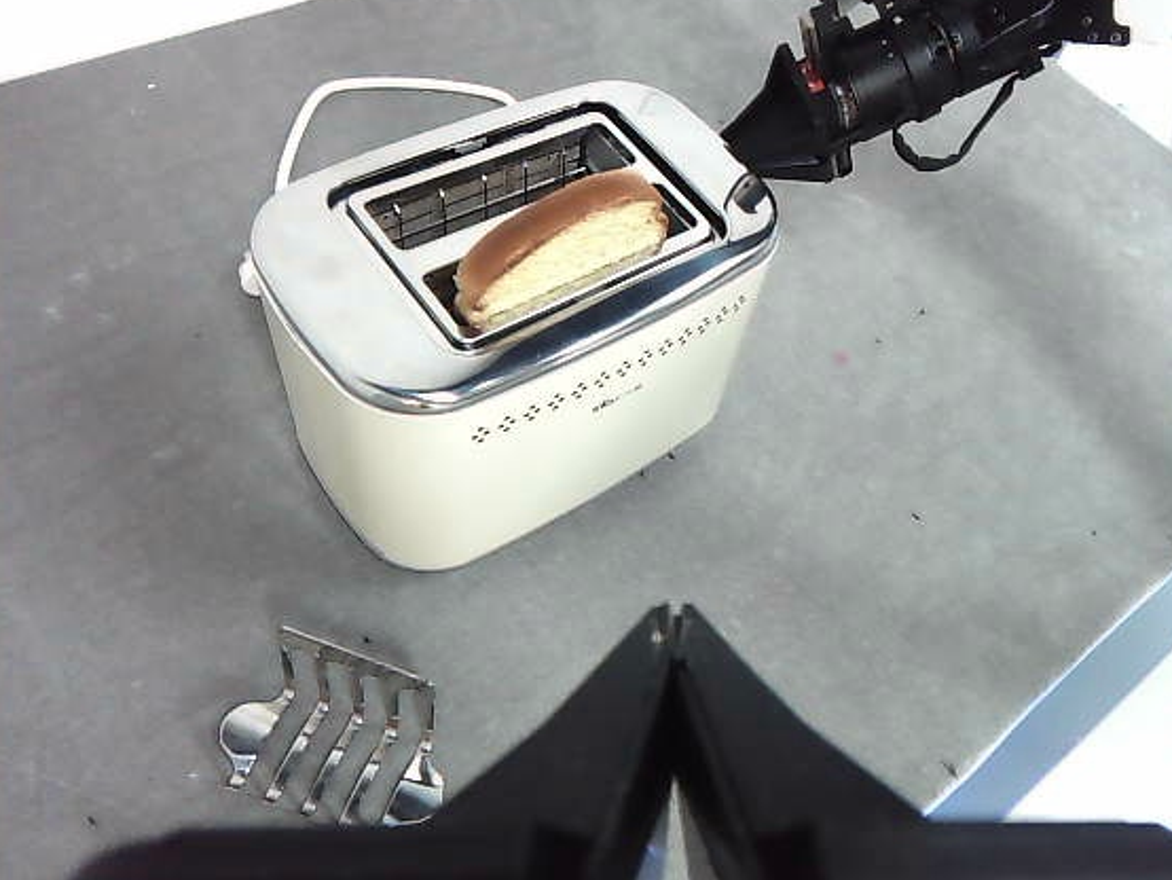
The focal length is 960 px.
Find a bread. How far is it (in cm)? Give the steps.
Position in the image: (597, 225)
Opposite edges: (457, 293), (659, 196)
Size in the image = sqrt((659 - 457)^2 + (293 - 196)^2) = 224 px
Actual size: about 10.1 cm
Depth = focal length * actual size / size in the image = 960 * 10.1 / 224 = 43.3 cm
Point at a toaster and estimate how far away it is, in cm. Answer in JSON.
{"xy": [451, 436], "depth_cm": 42.2}
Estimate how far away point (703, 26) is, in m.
0.887
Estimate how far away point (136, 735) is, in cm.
47.5
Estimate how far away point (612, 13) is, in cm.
87.3
